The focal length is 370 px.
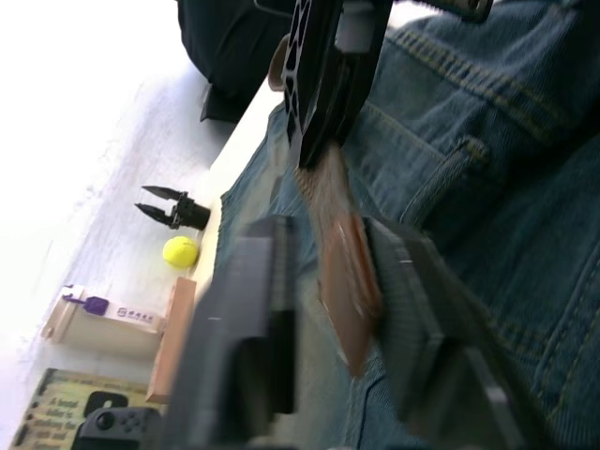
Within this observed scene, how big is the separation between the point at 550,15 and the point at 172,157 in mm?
875

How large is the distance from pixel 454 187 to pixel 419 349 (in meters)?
0.126

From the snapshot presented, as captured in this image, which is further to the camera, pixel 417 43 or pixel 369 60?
pixel 417 43

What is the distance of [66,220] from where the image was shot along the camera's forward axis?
70.5 cm

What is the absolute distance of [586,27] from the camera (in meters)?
0.135

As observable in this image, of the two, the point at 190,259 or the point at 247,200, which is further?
the point at 190,259

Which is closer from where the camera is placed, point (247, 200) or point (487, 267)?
point (487, 267)

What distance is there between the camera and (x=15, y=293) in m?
0.591

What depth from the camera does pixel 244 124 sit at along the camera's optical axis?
0.800m

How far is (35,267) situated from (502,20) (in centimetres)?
74.0

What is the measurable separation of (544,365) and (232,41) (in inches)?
37.29

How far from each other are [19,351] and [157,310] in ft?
0.682

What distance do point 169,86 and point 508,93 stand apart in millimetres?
1084

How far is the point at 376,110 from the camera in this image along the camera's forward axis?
9.52 inches

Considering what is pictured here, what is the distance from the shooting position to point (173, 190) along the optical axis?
0.764 m

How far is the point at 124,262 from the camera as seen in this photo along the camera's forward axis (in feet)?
2.319

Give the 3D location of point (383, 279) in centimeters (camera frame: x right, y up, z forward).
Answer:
(1.7, -1.1, 7.4)

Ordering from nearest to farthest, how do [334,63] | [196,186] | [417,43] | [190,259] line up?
[334,63] < [417,43] < [190,259] < [196,186]

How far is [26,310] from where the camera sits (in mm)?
583

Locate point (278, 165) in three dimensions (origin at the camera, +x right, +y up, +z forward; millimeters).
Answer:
(-25, 75, 472)

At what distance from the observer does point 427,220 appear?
0.591ft

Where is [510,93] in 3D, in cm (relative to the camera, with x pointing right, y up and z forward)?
(8.9, 5.5, 15.3)

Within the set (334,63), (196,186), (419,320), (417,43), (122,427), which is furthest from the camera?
(196,186)
